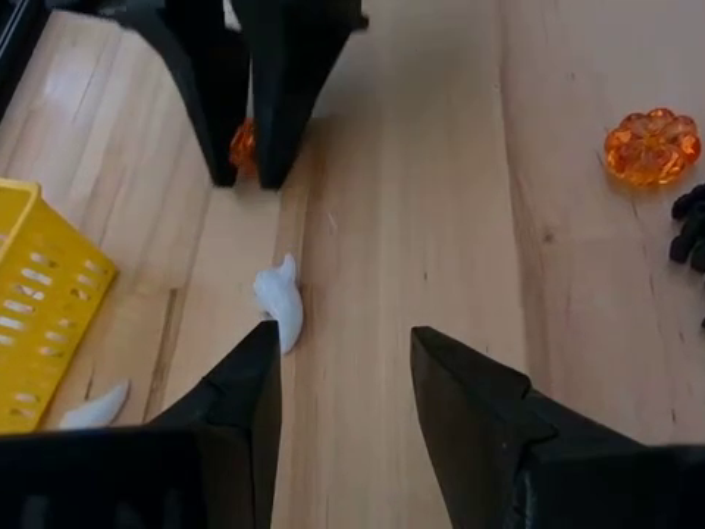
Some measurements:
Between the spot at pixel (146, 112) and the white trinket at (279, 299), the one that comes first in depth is the white trinket at (279, 299).
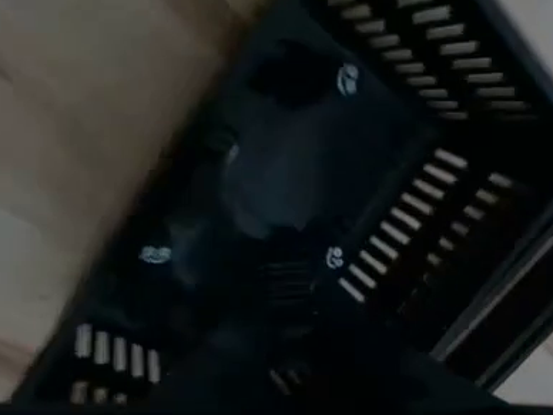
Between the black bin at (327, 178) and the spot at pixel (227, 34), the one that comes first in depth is the spot at pixel (227, 34).
